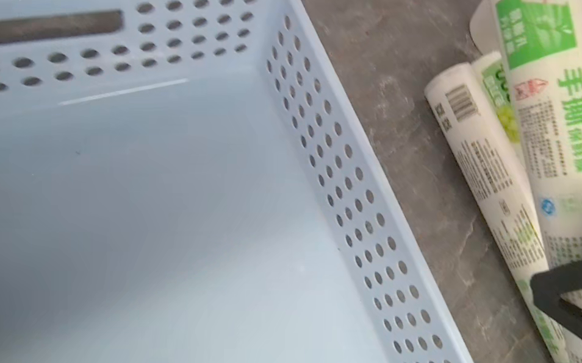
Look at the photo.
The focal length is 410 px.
Work out how far the basket at pixel (153, 234) is from the camera's viewpoint. No need to be exact. Say it as you would aloud.
Answer:
twenty-seven centimetres
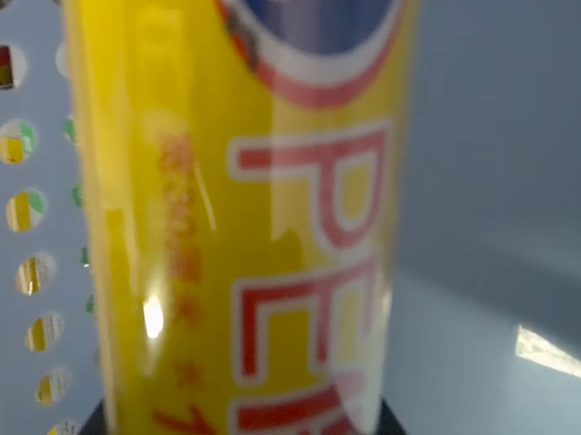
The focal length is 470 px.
Work out how far the surface at (573, 393) is from the camera's viewpoint. No need to be exact. Say it as you would aloud.
Answer:
eleven centimetres
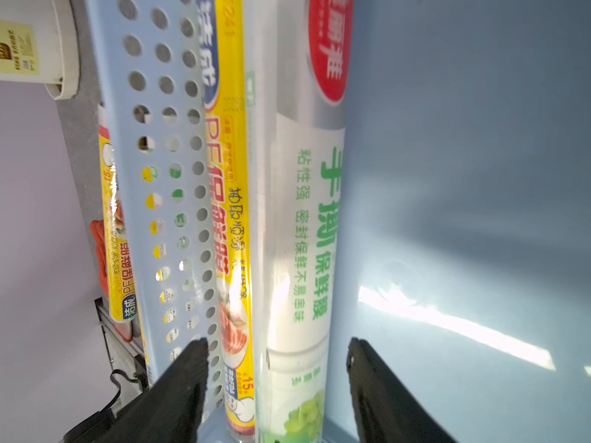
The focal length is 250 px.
Work out how far the surface at (94, 397) is from the camera's viewpoint. No need to be exact. Say it as you would aloud.
Answer:
sixty-two centimetres
